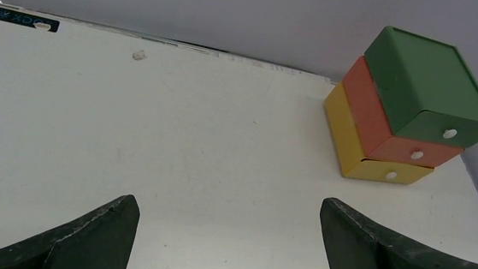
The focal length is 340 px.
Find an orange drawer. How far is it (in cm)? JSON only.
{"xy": [380, 145], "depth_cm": 59.2}
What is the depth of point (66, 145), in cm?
52.3
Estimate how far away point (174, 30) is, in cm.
73.3
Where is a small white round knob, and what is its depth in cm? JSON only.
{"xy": [450, 133], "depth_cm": 56.0}
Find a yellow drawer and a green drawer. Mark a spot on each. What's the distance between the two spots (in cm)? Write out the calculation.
Yellow drawer: pixel (355, 164), depth: about 65.0 cm
Green drawer: pixel (433, 98), depth: about 54.0 cm
Offset across the image: about 13.9 cm
Depth offset = 65.0 - 54.0 = 11.0 cm
Total distance = sqrt(offset across the image^2 + depth offset^2) = sqrt(13.9^2 + 11.0^2) = 17.7 cm
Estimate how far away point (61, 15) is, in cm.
67.3
